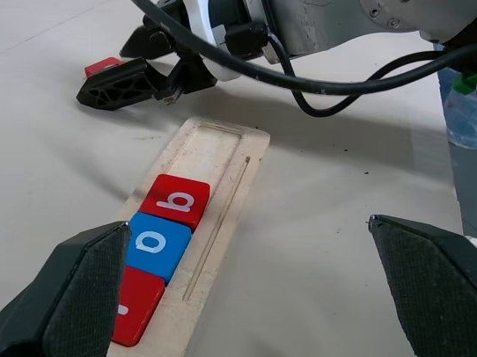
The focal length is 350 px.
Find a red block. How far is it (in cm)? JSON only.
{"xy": [177, 200], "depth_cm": 18.6}
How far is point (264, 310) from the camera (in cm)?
15.5
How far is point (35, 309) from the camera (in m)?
0.061
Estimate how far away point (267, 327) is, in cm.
15.0
